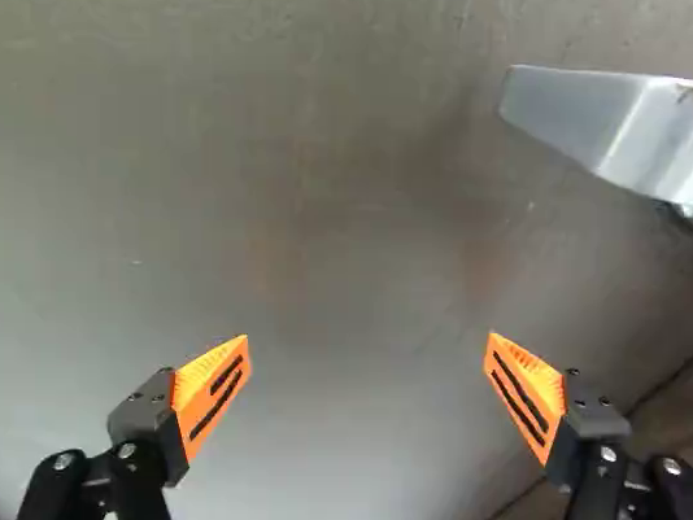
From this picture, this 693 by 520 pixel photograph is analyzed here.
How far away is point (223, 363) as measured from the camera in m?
0.159

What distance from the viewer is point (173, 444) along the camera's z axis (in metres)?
0.118

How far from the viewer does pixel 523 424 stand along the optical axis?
0.133 meters

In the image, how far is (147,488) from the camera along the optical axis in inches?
3.75

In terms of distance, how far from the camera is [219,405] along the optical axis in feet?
0.514

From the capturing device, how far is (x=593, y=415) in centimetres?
10.2

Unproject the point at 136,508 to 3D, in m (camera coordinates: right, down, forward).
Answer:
(-0.061, 0.073, 0.089)

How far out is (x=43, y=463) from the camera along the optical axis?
0.330 ft

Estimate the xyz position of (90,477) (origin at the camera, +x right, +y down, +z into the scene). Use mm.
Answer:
(-86, 74, 103)

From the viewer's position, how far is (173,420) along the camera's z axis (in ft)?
0.389

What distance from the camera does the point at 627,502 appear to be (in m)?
0.092
